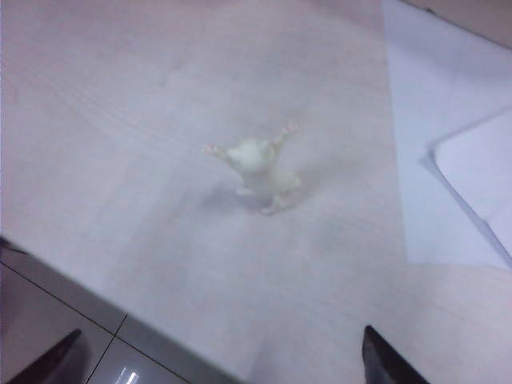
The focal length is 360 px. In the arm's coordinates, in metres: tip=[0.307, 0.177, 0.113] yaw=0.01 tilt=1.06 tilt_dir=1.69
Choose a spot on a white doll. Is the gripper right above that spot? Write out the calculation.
White doll: at (253, 158)
Spot straight below the gripper: (276, 359)
Gap right in the picture ~ -0.001 m
Gap up in the picture ~ 0.076 m
Picture right, in the arm's axes = (cos(yaw), sin(yaw)) = (cos(0.01), sin(0.01)) = (1.000, 0.010)
Picture up, in the arm's axes = (-sin(yaw), cos(yaw)) = (-0.010, 1.000)
Move = gap right * picture right + gap up * picture up = -0.001 * (1.000, 0.010) + 0.076 * (-0.010, 1.000) = (-0.002, 0.076) m
Target = tip + move = (0.307, 0.177) + (-0.002, 0.076) = (0.305, 0.253) m
Length of the move = sqrt((-0.002)**2 + 0.076**2) = 0.076 m
Lined up (within 0.02 m)? 0.076 >= 0.02, so no
